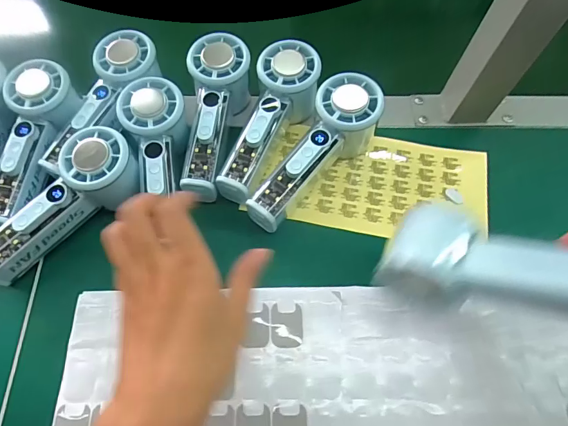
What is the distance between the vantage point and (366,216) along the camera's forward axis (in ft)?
1.204

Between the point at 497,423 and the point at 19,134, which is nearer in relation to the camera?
the point at 497,423

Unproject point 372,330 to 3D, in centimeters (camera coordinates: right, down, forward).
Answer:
(7.0, 9.3, 32.3)

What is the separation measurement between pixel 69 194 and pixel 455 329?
327 millimetres

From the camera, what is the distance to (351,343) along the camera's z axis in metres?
0.318

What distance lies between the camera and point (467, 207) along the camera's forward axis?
1.212 ft

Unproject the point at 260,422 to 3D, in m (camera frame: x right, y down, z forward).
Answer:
(-0.017, 0.153, 0.290)

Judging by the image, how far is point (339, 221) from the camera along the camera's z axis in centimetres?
36.4

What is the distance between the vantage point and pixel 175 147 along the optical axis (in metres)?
0.368

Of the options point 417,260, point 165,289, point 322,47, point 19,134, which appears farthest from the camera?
point 322,47

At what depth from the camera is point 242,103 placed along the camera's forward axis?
39.9 cm

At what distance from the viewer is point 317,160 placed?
34.1 centimetres

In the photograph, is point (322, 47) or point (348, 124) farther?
point (322, 47)

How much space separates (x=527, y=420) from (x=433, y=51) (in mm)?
527

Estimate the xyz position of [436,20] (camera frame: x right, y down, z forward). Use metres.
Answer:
(0.228, -0.290, 0.618)

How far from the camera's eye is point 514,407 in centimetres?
30.5

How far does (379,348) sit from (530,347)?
0.115 m

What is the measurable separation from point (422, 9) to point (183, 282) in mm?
592

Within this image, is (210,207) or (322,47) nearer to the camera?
(210,207)

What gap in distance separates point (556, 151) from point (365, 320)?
34.6 centimetres

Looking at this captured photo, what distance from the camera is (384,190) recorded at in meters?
0.379

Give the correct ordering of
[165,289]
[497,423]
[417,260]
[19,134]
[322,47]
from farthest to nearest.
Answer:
[322,47] > [19,134] > [497,423] > [417,260] > [165,289]

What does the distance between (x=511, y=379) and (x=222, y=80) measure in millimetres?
338
